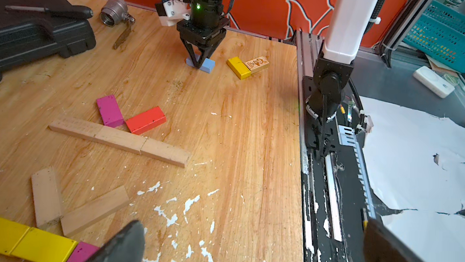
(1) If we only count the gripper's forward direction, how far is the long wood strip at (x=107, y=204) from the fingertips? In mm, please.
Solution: 149mm
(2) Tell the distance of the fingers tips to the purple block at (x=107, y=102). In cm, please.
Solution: 40.8cm
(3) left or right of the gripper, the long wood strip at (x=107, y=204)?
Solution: Left
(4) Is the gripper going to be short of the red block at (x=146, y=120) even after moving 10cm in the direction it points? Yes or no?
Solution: Yes
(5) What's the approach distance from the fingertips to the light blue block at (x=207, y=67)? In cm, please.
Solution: 42.9cm
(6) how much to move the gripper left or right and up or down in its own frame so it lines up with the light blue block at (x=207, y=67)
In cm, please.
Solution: 10.6cm to the left / 6.9cm down
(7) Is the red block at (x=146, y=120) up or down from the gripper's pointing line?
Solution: Down
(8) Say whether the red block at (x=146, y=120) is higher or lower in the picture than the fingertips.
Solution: Higher
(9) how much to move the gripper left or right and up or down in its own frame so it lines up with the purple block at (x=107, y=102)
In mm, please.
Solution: 266mm to the left / 89mm down
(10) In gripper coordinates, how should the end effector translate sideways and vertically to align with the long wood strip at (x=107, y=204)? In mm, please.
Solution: 201mm to the left / 161mm down
